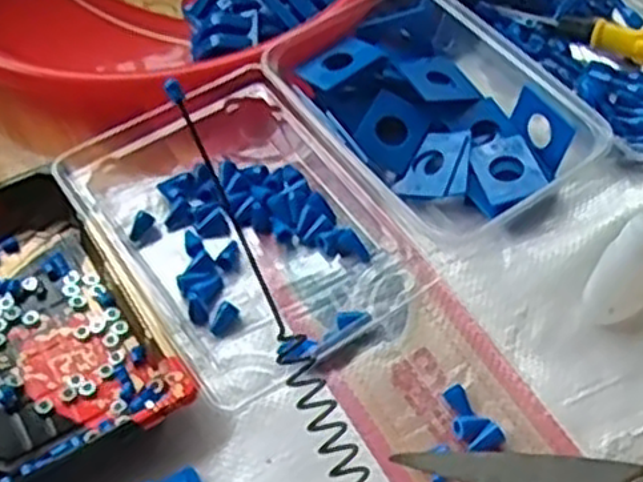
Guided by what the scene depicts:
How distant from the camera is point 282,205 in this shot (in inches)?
17.68

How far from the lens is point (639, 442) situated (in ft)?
1.16

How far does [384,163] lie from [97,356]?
172 millimetres

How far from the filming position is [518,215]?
0.43 metres

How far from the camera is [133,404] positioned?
1.289 feet

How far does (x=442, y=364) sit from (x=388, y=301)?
4.2 cm

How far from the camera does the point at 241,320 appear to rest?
41.7 centimetres

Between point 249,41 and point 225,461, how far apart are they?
24.0cm

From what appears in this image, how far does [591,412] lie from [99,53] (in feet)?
1.18

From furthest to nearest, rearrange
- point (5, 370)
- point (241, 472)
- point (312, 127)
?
1. point (312, 127)
2. point (5, 370)
3. point (241, 472)

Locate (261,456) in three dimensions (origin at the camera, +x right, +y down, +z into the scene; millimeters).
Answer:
(-25, 93, 374)

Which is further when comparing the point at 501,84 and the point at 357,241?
the point at 501,84

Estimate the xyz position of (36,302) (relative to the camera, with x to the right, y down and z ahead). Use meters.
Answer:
(-0.135, 0.030, 0.433)

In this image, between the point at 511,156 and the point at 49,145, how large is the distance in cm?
25.6

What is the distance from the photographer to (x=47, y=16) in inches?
22.28

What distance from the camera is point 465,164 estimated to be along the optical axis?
44.2cm

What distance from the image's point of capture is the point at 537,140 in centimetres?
45.9

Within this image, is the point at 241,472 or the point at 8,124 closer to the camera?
the point at 241,472

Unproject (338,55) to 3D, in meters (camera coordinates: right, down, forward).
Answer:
(0.010, -0.101, 0.477)

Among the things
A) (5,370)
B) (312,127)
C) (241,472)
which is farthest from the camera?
(312,127)

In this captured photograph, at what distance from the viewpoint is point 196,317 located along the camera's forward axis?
0.42 meters

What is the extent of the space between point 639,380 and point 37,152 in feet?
1.13

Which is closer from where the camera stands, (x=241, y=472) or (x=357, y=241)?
(x=241, y=472)
